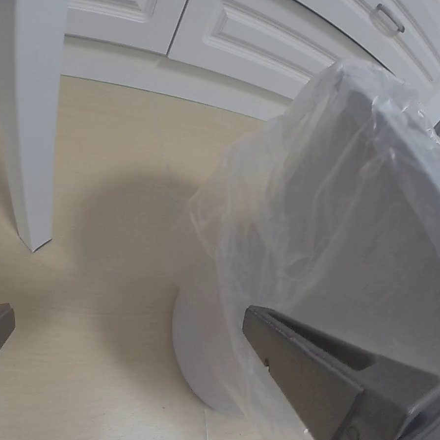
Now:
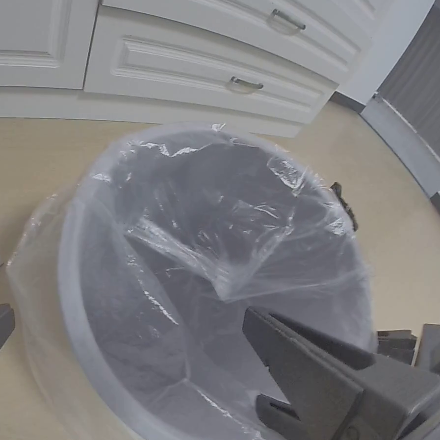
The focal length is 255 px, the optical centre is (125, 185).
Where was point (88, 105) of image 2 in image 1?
[167, 76]
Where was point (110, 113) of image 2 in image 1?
[190, 90]
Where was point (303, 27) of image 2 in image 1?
[402, 29]
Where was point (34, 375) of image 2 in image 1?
[74, 403]
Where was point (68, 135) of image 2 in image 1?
[142, 105]
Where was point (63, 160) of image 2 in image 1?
[136, 130]
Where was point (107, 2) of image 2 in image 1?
out of view
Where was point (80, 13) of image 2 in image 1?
out of view
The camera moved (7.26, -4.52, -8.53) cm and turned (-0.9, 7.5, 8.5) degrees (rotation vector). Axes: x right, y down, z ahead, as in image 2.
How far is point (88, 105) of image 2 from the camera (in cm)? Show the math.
Same point in image 1: (167, 76)
Lens distortion: too large to triangulate
Depth by eye ≈ 55.9 cm
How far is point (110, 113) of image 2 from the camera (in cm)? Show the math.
Same point in image 1: (190, 90)
Lens distortion: too large to triangulate
Depth by eye ≈ 58.9 cm
